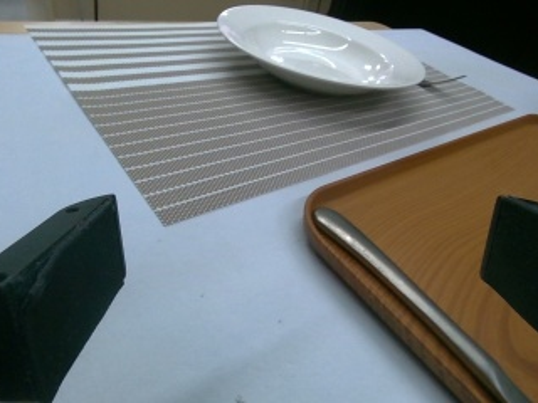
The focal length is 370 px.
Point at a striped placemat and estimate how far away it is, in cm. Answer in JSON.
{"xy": [217, 135], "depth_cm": 26.3}
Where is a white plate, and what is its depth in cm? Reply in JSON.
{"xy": [320, 52], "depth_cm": 42.5}
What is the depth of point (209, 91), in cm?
31.2
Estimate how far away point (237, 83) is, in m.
0.335
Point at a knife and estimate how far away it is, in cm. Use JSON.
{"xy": [332, 222], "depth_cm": 19.7}
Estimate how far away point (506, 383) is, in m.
0.145
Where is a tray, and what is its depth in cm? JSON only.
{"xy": [419, 202], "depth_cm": 24.1}
